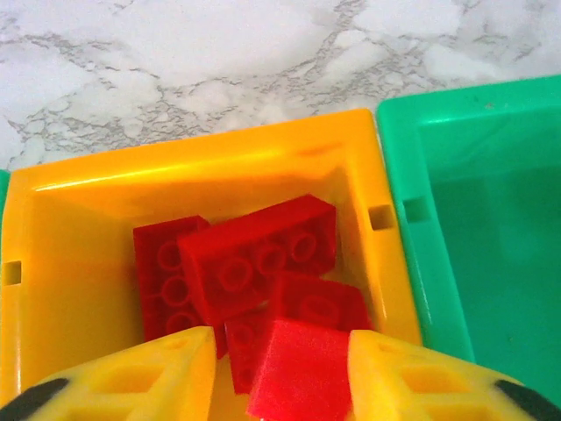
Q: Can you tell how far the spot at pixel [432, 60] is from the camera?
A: ~19.0 cm
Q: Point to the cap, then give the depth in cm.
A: not in view
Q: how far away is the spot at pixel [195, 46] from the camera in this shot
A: ~20.3 cm
